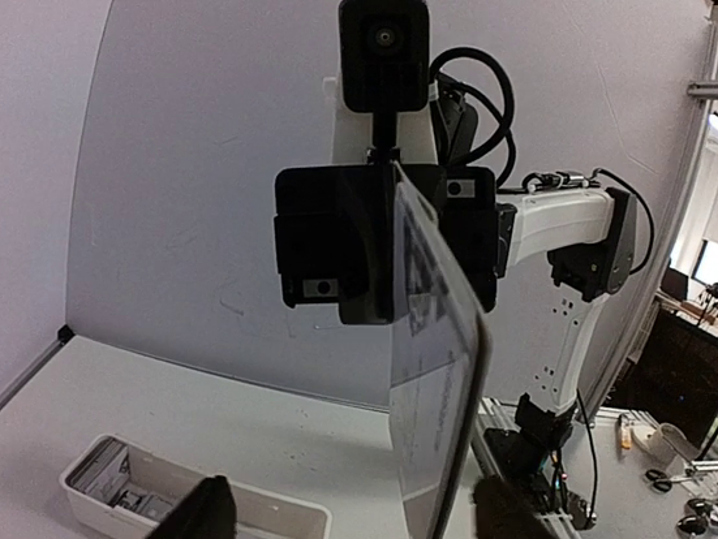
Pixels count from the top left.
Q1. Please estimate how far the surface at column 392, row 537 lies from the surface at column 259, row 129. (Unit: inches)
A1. 23.1

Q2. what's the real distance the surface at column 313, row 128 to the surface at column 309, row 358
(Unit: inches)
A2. 14.8

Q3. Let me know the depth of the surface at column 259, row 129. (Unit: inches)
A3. 24.7

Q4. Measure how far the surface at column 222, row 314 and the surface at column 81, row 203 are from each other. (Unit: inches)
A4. 12.0

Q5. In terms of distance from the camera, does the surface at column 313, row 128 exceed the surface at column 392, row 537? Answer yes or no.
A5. yes

